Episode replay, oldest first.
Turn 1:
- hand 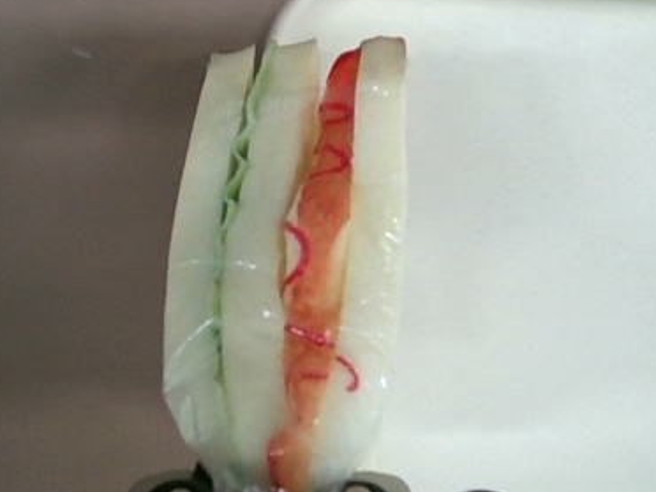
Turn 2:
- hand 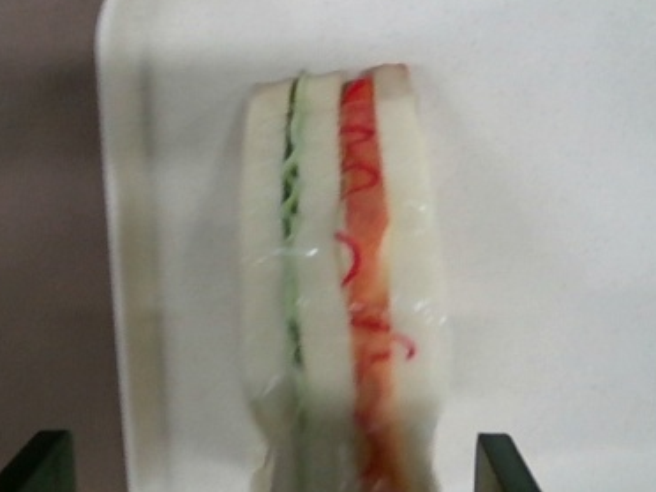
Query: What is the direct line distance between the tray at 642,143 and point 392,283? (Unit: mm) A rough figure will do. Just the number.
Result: 109
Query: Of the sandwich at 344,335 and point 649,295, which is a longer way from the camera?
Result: point 649,295
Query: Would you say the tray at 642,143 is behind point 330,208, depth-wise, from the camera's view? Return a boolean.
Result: true
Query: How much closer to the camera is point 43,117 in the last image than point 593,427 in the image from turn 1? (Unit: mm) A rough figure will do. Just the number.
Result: 73
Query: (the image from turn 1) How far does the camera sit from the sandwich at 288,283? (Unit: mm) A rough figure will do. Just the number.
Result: 131
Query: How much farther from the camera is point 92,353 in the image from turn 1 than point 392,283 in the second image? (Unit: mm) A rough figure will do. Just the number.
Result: 123
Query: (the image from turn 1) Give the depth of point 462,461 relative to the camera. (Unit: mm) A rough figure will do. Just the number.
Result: 294
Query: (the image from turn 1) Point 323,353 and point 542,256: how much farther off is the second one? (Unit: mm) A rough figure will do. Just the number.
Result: 135
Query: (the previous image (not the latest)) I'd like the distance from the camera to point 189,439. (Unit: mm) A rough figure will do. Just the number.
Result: 125
